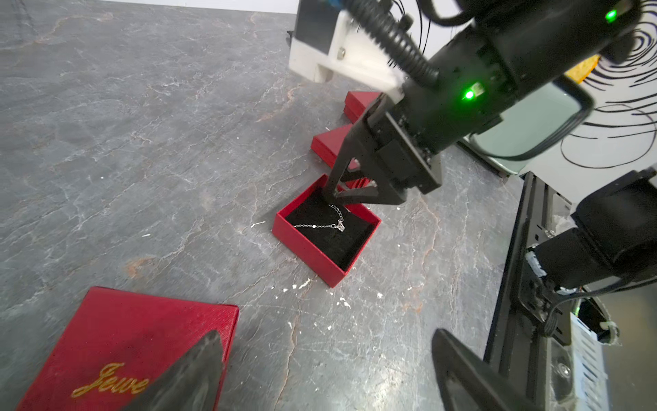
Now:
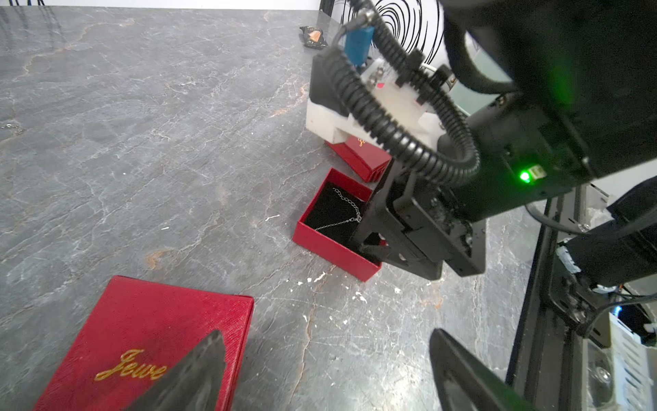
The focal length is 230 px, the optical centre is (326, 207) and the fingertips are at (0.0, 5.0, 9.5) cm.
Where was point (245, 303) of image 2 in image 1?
[231, 312]
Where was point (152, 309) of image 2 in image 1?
[133, 321]
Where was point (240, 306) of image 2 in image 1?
[225, 315]
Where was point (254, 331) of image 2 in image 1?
[238, 340]
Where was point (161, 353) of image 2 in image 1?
[143, 366]
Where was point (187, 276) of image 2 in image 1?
[169, 284]
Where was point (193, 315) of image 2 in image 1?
[176, 326]
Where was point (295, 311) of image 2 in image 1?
[280, 318]
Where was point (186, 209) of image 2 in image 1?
[168, 215]
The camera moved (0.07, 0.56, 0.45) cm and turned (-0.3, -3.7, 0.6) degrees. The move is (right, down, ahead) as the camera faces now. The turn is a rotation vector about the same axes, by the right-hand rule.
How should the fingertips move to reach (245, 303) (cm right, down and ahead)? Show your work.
Match in image 1: (231, 312)
Lens distortion: small
With the camera's turn undone = (231, 312) rotated by (0.3, 3.7, -0.6) degrees = (249, 309)
Parallax in y = 309 - 303 = 6 px, too small to triangulate
Depth ≈ 15.1 cm
Right of the camera ≈ -5.3 cm
Down from the camera ≈ 5.9 cm
From the fingertips = (right, down, depth) - fingertips = (-5.3, 5.9, 15.1) - (0.0, 5.0, 9.5) = (-5.3, 0.9, 5.6) cm
Is that point where the fingertips would close? no
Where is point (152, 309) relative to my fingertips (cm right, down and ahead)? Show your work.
Match in image 1: (133, 321)
Lens distortion: small
With the camera's turn undone = (133, 321) rotated by (0.3, 3.7, -0.6) degrees = (159, 316)
Parallax in x = 159 - 152 = 7 px, too small to triangulate
Depth ≈ 13.5 cm
Right of the camera ≈ -10.2 cm
Down from the camera ≈ 5.6 cm
From the fingertips = (right, down, depth) - fingertips = (-10.2, 5.6, 13.5) - (0.0, 5.0, 9.5) = (-10.2, 0.6, 4.0) cm
Is that point where the fingertips would close? no
